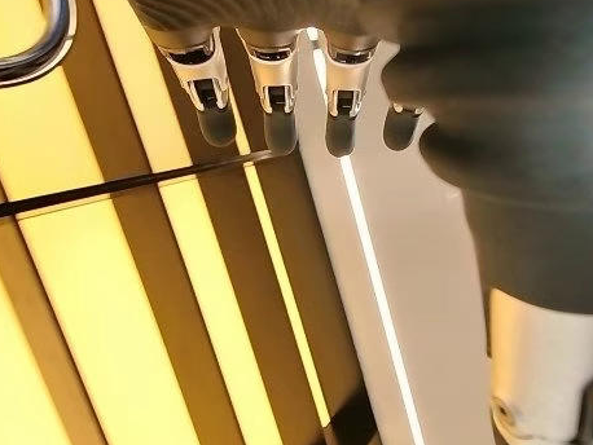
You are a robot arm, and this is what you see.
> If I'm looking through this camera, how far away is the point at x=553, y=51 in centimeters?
5.4
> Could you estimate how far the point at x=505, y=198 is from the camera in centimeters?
7.0
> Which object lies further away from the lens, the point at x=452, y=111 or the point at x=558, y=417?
point at x=558, y=417
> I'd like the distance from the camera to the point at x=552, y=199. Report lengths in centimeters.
6.6
